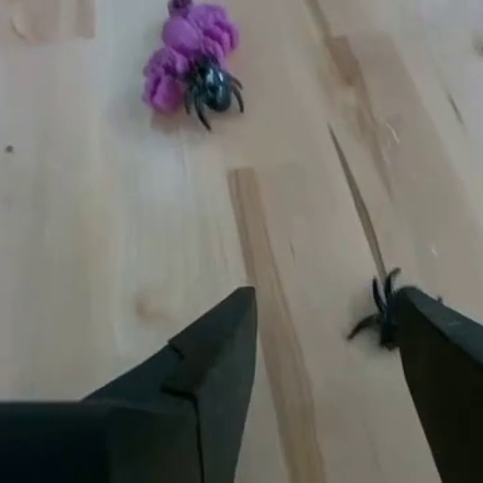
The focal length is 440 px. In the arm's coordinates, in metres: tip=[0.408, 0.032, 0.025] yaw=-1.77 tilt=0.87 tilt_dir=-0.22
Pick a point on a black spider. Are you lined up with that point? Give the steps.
Black spider: pixel (383, 314)
Spot straight below the gripper: (326, 348)
Gap right in the picture ≈ 0.019 m
Gap up in the picture ≈ 0.011 m
Picture right, in the arm's axes = (cos(yaw), sin(yaw)) = (cos(-1.77), sin(-1.77)) = (-0.198, -0.980)
Picture up, in the arm's axes = (-sin(yaw), cos(yaw)) = (0.980, -0.198)
Move = gap right × picture right + gap up × picture up = 0.019 × (-0.198, -0.980) + 0.011 × (0.980, -0.198) = (0.007, -0.021) m
New position = tip + move = (0.408, 0.032) + (0.007, -0.021) = (0.415, 0.011) m
Length of the move = √(0.007² + (-0.021)²) = 0.022 m
Lined up (within 0.02 m)? 0.022 ≥ 0.02, so no
